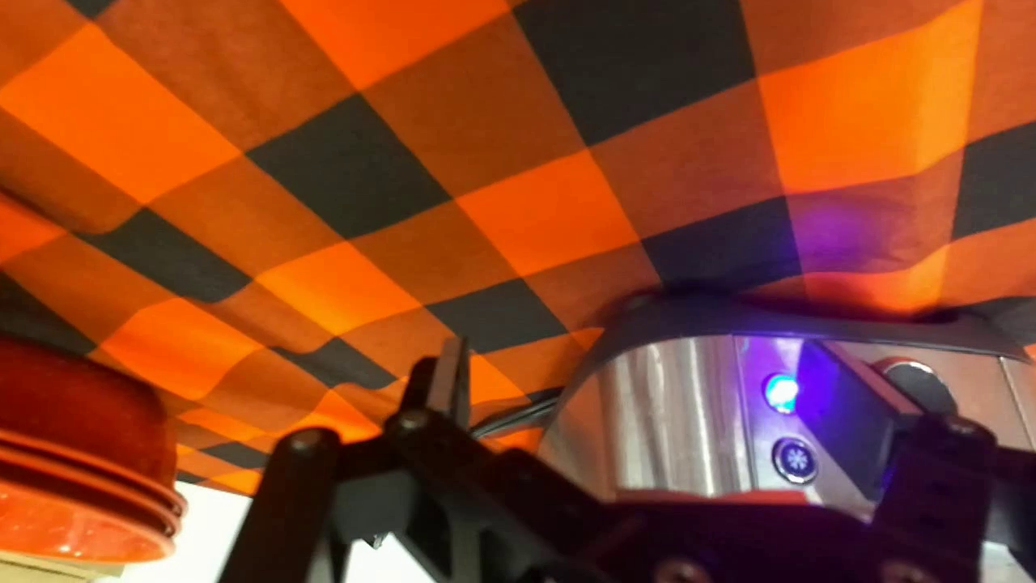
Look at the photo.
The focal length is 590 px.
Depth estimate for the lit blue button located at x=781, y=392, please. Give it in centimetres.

It's roughly 15.8 cm from the lens.

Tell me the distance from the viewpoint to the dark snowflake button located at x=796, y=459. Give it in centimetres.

Depth: 15.1 cm.

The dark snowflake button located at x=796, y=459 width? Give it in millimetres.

The dark snowflake button located at x=796, y=459: about 10 mm.

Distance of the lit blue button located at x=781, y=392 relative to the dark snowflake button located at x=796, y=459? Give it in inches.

roughly 0.7 in

